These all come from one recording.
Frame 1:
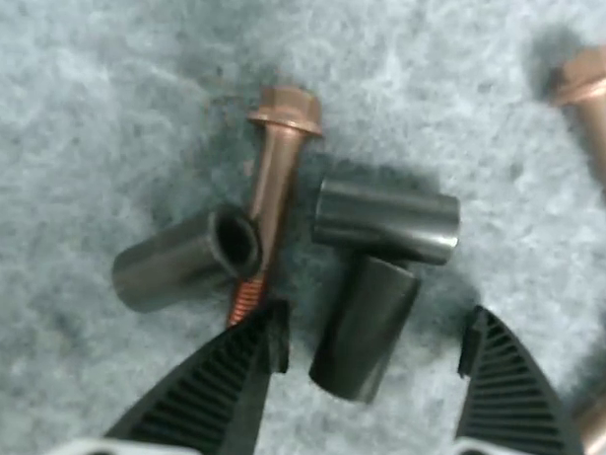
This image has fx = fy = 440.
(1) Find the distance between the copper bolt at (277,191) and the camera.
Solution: Along the camera's viewing axis, the copper bolt at (277,191) is 110 mm out.
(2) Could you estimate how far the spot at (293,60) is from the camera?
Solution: The distance between the camera and the spot at (293,60) comes out to 118 mm.
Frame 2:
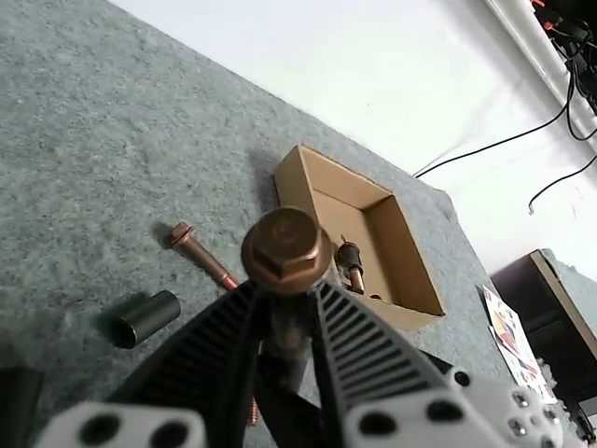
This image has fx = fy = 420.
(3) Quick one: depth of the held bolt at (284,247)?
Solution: In this image, the depth of the held bolt at (284,247) is roughly 104 mm.
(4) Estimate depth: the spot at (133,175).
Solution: The camera sees the spot at (133,175) at a depth of 276 mm.
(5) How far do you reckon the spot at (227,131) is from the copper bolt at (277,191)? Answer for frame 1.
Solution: The distance separating the spot at (227,131) and the copper bolt at (277,191) is roughly 24 mm.
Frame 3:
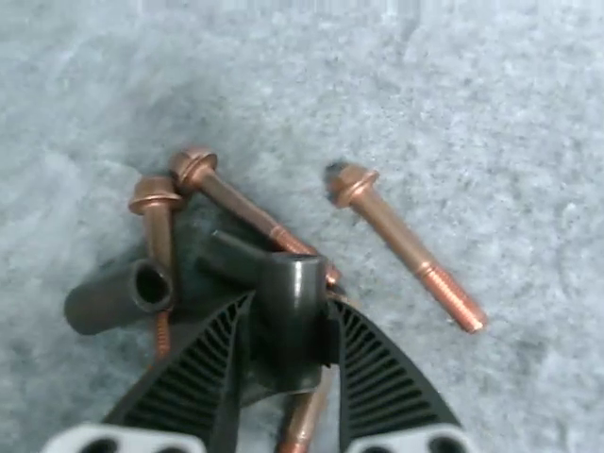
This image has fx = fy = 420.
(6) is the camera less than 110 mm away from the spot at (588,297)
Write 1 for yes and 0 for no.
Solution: 0
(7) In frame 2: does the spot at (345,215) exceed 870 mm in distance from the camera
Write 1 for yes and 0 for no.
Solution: 0
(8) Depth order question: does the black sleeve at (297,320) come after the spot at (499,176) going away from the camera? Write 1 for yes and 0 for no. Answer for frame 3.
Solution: 0
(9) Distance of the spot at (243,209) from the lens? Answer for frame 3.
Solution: Relative to the camera, the spot at (243,209) sits at a depth of 153 mm.
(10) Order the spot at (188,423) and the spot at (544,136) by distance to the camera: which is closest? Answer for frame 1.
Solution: For the spot at (188,423) versus the spot at (544,136), closer to the camera is the spot at (188,423).
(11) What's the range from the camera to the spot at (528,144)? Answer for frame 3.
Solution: The depth of the spot at (528,144) is 175 mm.
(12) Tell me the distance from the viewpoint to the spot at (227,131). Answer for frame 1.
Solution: The z-distance from the camera to the spot at (227,131) is 119 mm.
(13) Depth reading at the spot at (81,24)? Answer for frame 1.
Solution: The distance between the lens and the spot at (81,24) is 121 mm.
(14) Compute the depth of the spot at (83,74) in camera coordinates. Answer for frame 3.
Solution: The z-distance from the camera to the spot at (83,74) is 182 mm.
